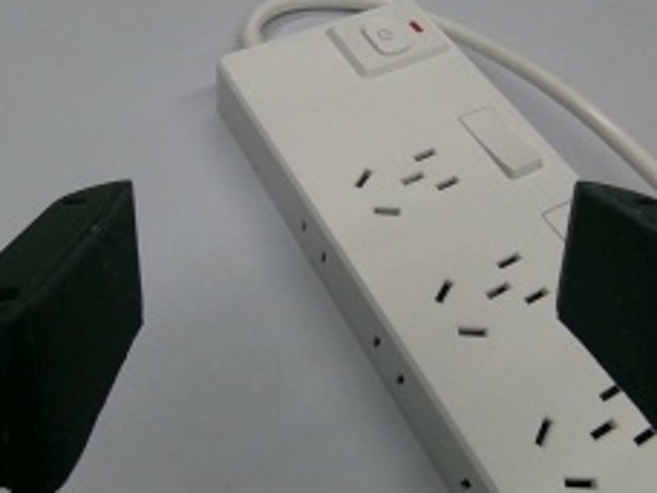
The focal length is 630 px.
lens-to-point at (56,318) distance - 0.075 m
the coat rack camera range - no coat rack in this image
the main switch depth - 0.227 m
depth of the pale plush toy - not in frame
